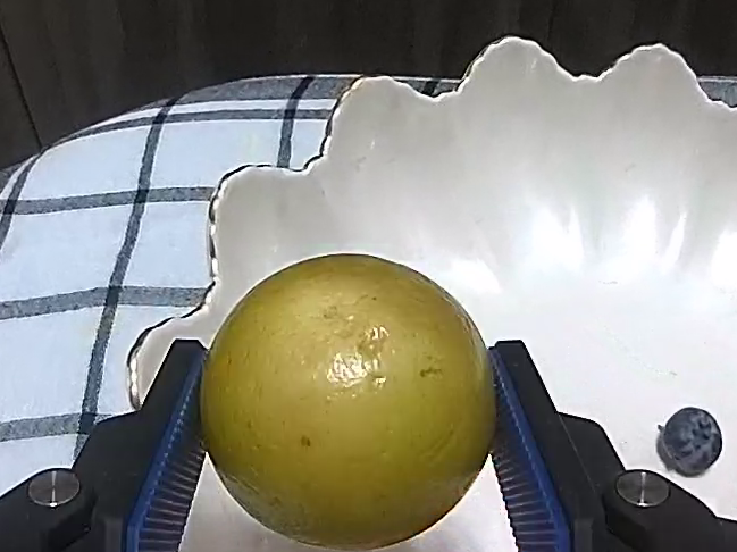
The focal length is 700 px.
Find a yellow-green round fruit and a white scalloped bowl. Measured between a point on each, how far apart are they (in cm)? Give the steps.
Yellow-green round fruit: at (344, 398), depth: about 8.7 cm
White scalloped bowl: at (672, 249), depth: about 25.6 cm
Offset in the image plane: about 13.0 cm
Depth offset = 25.6 - 8.7 = 16.9 cm
Straight-line distance = sqrt(offset in the image plane^2 + depth offset^2) = sqrt(13.0^2 + 16.9^2) = 21.3 cm
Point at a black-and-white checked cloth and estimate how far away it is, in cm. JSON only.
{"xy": [35, 285], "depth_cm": 25.7}
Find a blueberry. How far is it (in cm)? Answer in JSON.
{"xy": [692, 434], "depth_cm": 19.3}
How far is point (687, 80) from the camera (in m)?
0.253
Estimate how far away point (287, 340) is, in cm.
9.3
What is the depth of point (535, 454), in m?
0.082
